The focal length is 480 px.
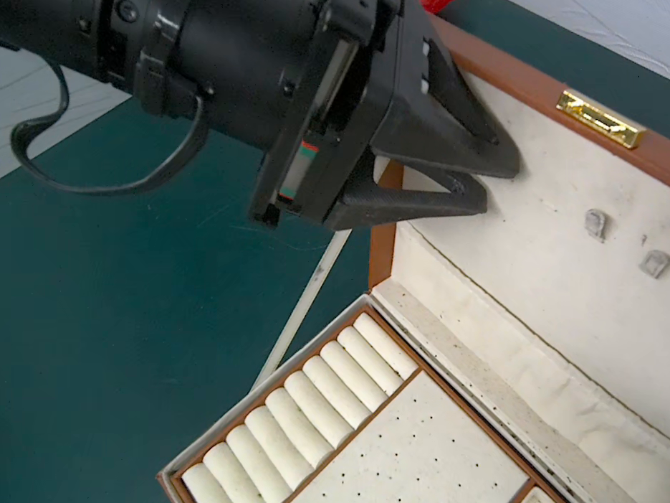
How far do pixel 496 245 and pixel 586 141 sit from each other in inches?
3.18

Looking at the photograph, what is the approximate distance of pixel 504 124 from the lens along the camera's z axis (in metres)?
0.205

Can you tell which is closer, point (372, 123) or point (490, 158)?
point (372, 123)

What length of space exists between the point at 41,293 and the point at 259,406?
0.972 ft

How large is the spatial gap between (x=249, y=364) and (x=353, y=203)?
25.5 centimetres

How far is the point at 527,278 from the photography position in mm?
241

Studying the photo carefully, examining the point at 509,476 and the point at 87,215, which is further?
the point at 87,215

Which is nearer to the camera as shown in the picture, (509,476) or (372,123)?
(372,123)

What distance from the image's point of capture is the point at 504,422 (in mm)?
277

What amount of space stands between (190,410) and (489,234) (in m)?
0.276

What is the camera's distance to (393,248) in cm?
33.3

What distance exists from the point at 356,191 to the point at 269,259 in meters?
0.287

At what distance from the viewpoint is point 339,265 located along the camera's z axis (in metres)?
0.449

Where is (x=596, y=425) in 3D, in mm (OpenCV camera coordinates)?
(142, 88, 235)

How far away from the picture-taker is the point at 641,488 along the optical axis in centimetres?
22.9

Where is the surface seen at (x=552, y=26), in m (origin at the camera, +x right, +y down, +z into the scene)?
(0.272, -0.258, 0.587)

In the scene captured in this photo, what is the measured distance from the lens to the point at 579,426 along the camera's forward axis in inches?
9.74

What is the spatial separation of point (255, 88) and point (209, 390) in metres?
0.291

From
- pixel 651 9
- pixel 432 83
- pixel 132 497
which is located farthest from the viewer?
pixel 651 9

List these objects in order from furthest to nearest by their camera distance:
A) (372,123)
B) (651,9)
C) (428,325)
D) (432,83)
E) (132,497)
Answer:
(651,9), (132,497), (428,325), (432,83), (372,123)

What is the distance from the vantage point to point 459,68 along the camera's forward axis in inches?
7.89

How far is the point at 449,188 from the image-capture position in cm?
22.1

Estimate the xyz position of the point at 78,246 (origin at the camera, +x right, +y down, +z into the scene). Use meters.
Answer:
(-0.248, -0.001, 0.533)
